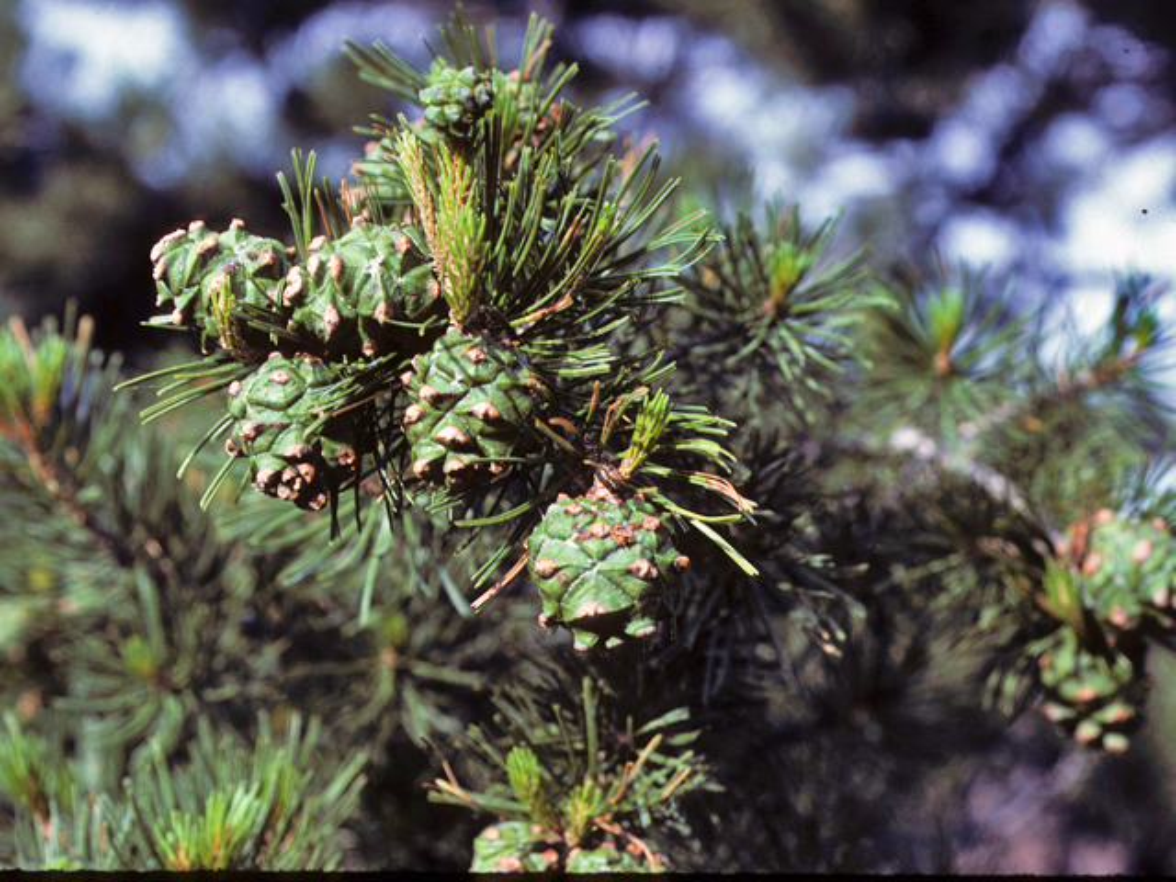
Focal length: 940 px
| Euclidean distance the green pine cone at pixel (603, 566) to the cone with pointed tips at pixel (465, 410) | 6.7 centimeters |
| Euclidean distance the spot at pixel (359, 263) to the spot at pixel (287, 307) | 3.1 centimeters |
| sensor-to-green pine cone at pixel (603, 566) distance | 30.3 centimeters |
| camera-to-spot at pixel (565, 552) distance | 30.7 centimeters |
